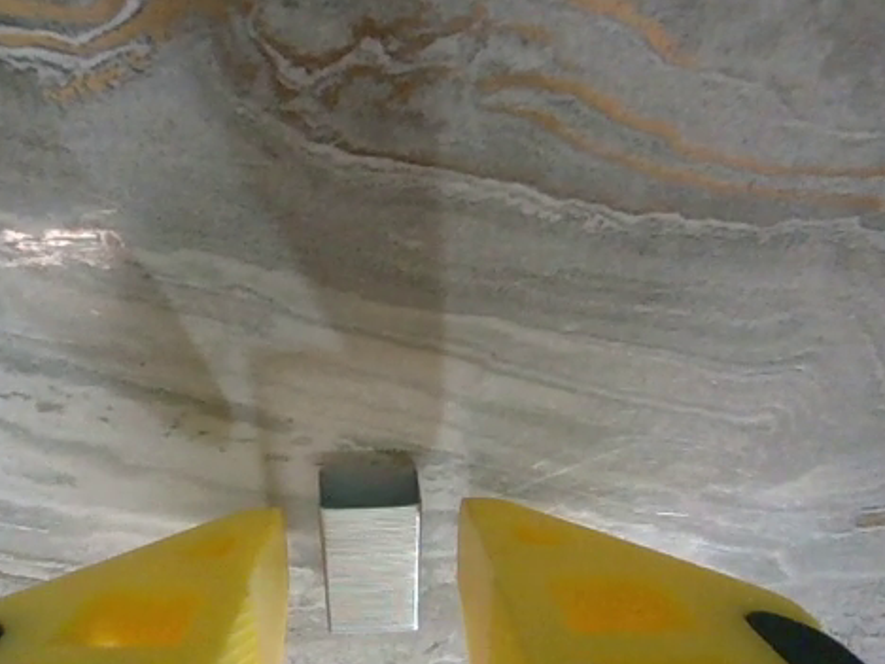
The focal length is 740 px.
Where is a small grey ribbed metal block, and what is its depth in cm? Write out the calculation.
Pixel: (369, 489)
Edge pixels: (322, 542), (418, 542)
Size in pixels = 418 − 322 = 96 px
Real size ≈ 1.2 cm
Depth = focal length × real size ÷ size in pixels = 740 × 1.2 ÷ 96 = 9.2 cm
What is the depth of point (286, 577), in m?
0.092
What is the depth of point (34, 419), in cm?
8.8
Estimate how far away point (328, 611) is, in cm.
10.3
